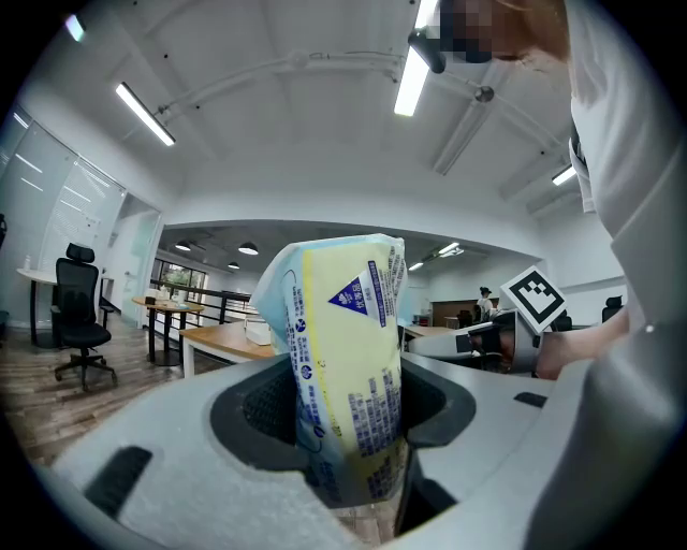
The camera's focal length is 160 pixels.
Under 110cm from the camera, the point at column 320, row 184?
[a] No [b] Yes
a
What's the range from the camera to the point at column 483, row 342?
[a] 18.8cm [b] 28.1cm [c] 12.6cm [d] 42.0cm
c
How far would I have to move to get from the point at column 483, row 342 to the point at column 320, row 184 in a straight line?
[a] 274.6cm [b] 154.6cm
a
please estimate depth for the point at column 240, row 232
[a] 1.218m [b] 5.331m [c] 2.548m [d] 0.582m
b
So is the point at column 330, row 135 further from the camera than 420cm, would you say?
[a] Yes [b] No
b
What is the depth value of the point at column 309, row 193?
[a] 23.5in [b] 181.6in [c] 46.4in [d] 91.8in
d
